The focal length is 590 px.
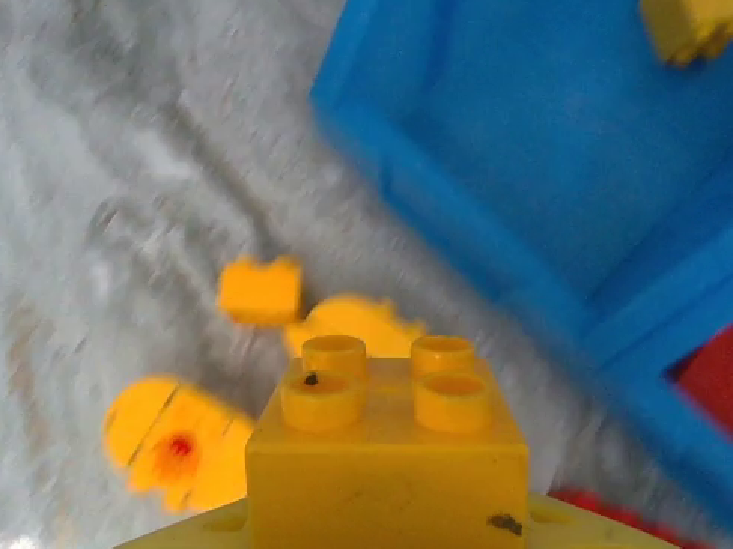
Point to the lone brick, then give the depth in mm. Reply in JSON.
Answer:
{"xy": [697, 0], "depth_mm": 275}

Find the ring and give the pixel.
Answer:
(173, 442)

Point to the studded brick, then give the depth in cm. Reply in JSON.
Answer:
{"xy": [386, 518], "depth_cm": 6.4}

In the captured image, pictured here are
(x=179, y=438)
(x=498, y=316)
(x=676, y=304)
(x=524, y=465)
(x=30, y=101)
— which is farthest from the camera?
(x=30, y=101)

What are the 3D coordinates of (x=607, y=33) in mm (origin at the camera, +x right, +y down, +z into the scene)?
(126, -126, 309)

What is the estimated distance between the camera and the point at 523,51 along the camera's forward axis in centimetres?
30.6

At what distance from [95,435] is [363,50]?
0.194m

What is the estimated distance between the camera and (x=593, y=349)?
20.6 centimetres

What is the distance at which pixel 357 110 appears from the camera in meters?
0.233

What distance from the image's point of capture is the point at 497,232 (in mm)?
222

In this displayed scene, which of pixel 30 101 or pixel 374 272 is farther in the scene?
pixel 30 101

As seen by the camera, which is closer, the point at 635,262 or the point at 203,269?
the point at 635,262

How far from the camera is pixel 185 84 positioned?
29.8 cm

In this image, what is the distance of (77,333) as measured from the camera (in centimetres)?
26.3

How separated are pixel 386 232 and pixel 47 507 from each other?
0.618ft

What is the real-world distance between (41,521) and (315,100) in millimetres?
207

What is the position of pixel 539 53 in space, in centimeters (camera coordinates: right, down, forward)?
(9.0, -11.4, 30.6)

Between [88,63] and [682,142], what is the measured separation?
0.986 feet

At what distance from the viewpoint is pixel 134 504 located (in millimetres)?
244

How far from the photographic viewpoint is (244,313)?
240 millimetres
